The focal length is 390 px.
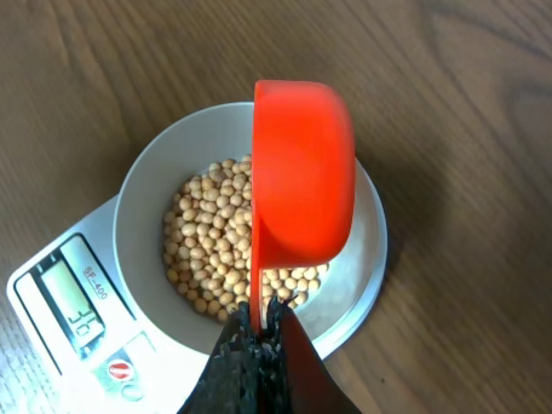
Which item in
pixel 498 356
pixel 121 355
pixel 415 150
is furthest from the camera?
pixel 415 150

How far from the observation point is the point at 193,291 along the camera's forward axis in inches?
8.03

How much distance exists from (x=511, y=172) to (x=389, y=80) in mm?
105

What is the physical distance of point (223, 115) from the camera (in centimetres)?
19.4

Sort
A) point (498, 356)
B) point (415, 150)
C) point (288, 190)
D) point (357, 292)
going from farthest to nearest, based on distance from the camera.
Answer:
point (415, 150)
point (498, 356)
point (357, 292)
point (288, 190)

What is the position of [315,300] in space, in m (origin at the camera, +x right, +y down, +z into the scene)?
(0.020, 0.048, 0.205)

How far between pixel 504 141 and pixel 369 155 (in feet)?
0.310

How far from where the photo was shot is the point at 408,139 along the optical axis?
0.280 m

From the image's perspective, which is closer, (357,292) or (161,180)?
(357,292)

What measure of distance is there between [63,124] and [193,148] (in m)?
0.138

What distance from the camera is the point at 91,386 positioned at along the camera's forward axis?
0.220 m

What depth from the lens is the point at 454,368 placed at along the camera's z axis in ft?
0.800

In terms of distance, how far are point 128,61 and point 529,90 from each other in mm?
296

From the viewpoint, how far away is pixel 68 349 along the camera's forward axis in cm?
22.5

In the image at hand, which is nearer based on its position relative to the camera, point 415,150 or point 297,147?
point 297,147

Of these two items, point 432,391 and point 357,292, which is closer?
point 357,292

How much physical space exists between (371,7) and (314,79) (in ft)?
0.257

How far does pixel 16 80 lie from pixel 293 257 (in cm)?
29.4

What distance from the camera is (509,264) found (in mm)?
260

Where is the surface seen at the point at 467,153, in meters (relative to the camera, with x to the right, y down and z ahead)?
(0.132, -0.037, 0.279)

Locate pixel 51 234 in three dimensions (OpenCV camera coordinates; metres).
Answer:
(-0.153, 0.019, 0.258)

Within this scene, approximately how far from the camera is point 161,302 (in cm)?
18.4

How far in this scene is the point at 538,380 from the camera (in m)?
0.244
